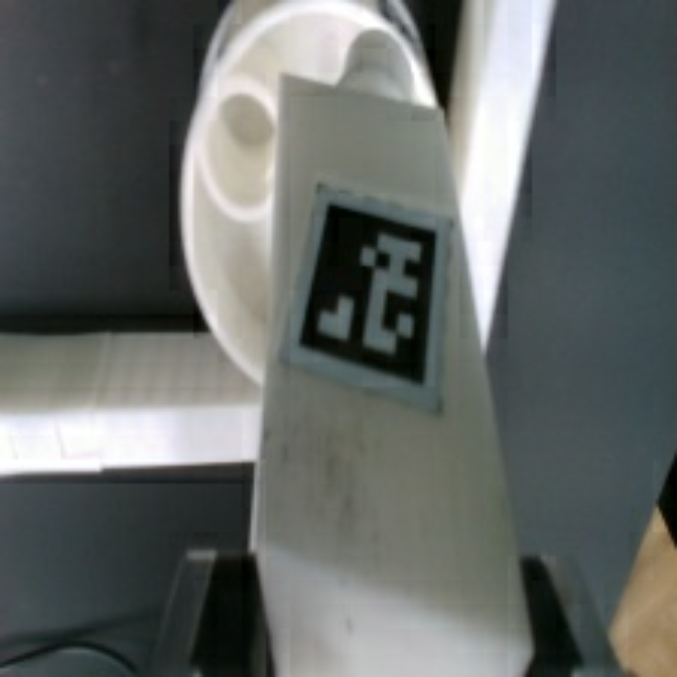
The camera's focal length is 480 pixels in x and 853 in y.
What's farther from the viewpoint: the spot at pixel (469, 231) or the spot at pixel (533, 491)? spot at pixel (533, 491)
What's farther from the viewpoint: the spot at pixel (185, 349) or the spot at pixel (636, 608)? spot at pixel (636, 608)
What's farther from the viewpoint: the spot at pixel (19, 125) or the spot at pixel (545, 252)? spot at pixel (545, 252)
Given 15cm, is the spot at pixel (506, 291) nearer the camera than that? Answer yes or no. No.
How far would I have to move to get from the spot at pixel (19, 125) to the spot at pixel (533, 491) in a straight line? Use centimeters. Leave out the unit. 28.7
